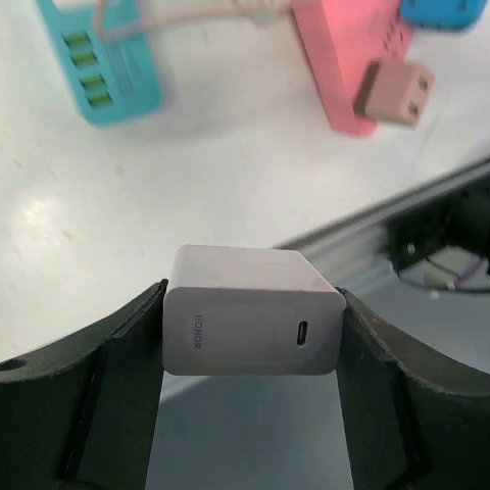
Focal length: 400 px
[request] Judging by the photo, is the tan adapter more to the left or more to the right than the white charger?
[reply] right
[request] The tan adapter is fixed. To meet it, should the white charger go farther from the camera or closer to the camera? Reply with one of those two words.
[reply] farther
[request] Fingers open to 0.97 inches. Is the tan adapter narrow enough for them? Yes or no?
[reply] No.
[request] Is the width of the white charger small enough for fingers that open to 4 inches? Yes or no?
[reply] Yes.
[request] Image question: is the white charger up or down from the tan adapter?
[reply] down
